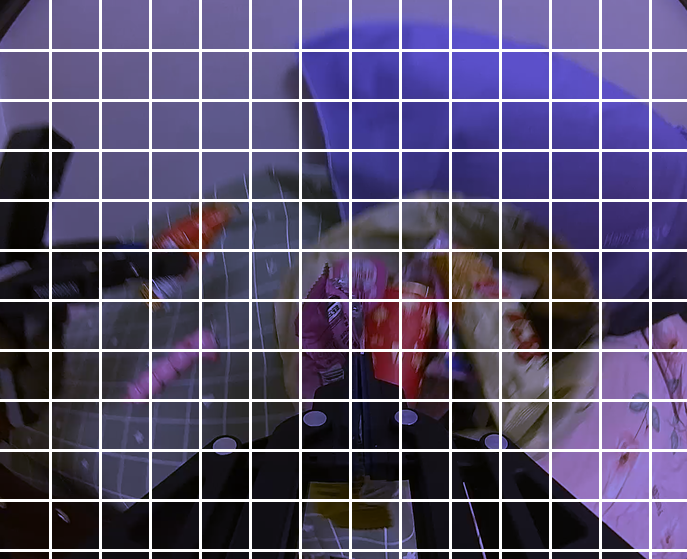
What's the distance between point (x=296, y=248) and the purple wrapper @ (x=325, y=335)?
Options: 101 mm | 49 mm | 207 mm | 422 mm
207 mm
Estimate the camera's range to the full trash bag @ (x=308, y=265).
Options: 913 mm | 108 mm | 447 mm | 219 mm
219 mm
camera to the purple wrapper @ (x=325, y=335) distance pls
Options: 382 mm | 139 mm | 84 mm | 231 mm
139 mm
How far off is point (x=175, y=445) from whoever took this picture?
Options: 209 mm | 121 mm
209 mm
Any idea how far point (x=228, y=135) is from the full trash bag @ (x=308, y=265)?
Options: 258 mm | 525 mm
258 mm
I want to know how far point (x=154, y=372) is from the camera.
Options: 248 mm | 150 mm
248 mm
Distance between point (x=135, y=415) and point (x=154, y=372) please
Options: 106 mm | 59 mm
59 mm
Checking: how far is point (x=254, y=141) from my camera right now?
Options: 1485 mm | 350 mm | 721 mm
350 mm
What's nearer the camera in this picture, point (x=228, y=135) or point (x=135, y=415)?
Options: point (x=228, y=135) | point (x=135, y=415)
point (x=135, y=415)
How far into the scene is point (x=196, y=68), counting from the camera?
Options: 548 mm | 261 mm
261 mm
